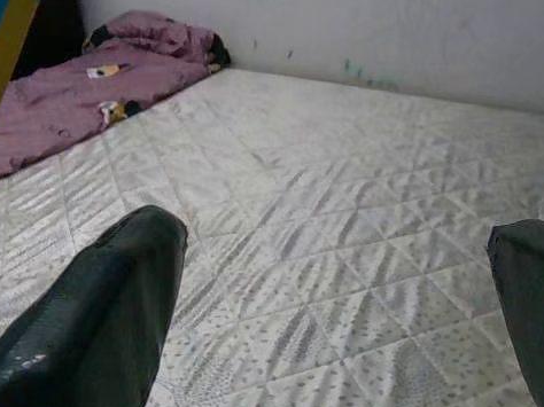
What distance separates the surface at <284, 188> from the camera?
Close to 90.4 centimeters.
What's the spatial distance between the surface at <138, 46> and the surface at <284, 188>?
About 97.1 centimeters apart.
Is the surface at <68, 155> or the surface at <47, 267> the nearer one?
The surface at <47, 267> is the nearer one.
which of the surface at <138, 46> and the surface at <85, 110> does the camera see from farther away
I'd go with the surface at <138, 46>.
